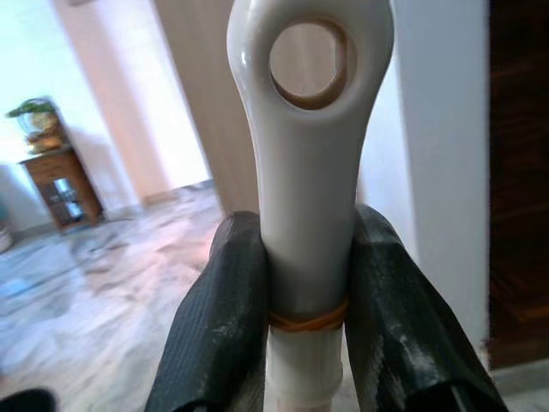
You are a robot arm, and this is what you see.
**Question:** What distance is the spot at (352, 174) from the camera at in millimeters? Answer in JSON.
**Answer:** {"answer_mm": 68}

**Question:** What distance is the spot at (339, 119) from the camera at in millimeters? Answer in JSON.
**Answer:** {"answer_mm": 61}

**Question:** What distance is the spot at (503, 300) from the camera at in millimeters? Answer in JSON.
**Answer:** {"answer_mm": 858}

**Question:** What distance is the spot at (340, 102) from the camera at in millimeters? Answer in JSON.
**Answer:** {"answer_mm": 62}

